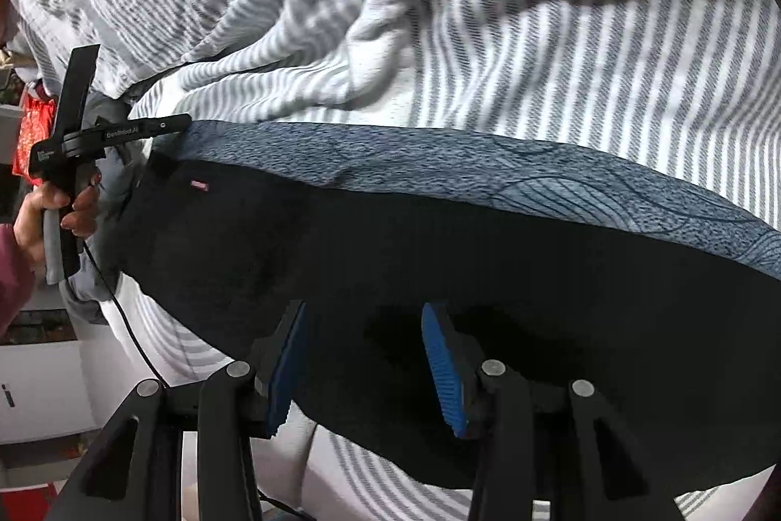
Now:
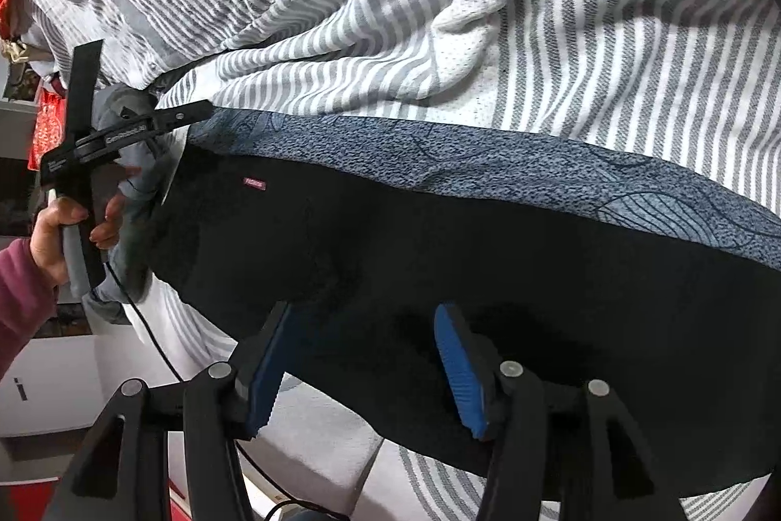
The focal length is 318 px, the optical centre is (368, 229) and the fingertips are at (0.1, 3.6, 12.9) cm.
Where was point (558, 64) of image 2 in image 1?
[466, 60]
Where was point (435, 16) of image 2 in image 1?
[351, 26]
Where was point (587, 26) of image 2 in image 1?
[490, 19]
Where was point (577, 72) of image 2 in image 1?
[484, 65]
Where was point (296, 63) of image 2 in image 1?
[242, 75]
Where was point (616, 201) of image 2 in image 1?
[510, 188]
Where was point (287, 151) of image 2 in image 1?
[224, 156]
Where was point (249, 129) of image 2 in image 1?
[199, 136]
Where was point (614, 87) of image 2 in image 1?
[517, 76]
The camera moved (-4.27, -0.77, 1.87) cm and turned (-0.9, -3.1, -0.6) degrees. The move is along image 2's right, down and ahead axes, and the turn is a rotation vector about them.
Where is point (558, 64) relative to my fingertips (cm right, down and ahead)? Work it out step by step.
In image 1: (466, 60)
Lens distortion: too large to triangulate
Estimated depth ≈ 14.1 cm
Right of the camera ≈ 11.0 cm
Down from the camera ≈ -9.5 cm
Offset = (right, down, depth) - fingertips = (11.0, -9.5, 14.1) - (0.1, 3.6, 12.9) = (10.9, -13.1, 1.2) cm
Would closing now pinch that exact spot? no
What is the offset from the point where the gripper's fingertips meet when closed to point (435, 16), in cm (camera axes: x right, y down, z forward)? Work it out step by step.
In image 1: (351, 26)
Lens distortion: too large to triangulate
Estimated depth ≈ 16.5 cm
Right of the camera ≈ 4.2 cm
Down from the camera ≈ -13.5 cm
Offset = (right, down, depth) - fingertips = (4.2, -13.5, 16.5) - (0.1, 3.6, 12.9) = (4.1, -17.1, 3.6) cm
Would closing now pinch that exact spot? no
